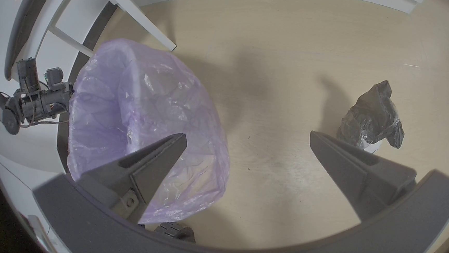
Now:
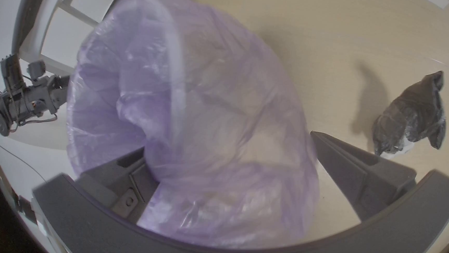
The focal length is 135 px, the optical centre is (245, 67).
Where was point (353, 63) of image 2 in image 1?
[315, 77]
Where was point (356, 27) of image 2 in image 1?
[317, 44]
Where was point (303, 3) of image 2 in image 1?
[269, 26]
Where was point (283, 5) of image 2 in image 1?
[252, 28]
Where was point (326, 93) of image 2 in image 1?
[291, 106]
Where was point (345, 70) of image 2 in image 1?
[307, 84]
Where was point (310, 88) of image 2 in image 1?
[277, 102]
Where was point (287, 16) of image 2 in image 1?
[254, 39]
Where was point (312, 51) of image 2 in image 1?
[277, 70]
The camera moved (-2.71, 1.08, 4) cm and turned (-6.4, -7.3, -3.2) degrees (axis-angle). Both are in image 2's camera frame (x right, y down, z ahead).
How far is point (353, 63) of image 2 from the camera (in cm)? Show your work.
Match in image 1: (315, 77)
Lens distortion: too large to triangulate
Depth by eye ≈ 25.3 cm
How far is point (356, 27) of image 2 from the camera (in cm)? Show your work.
Match in image 1: (317, 44)
Lens distortion: too large to triangulate
Depth by eye ≈ 27.1 cm
